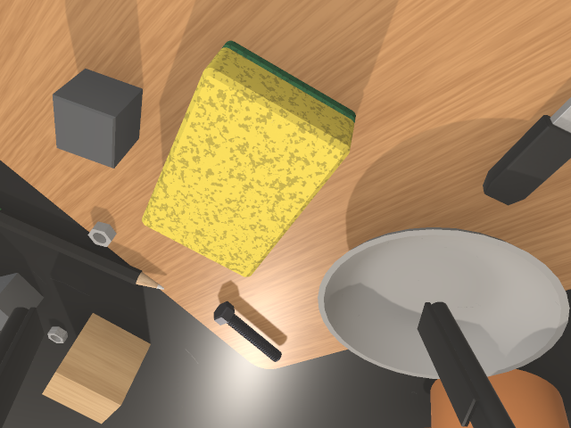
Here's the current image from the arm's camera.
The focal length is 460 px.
### How far is the bolt at x=245, y=330 beyond point x=185, y=206 as seen from the camera? Use cm. Answer in JSON.
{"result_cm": 8.8}

### does the cube at x=97, y=117 exceed 8 cm in distance from the camera
Answer in JSON.
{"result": true}

### Is the camera closer to the sponge at x=246, y=160 than to the nut at x=102, y=234? Answer in JSON.
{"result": true}

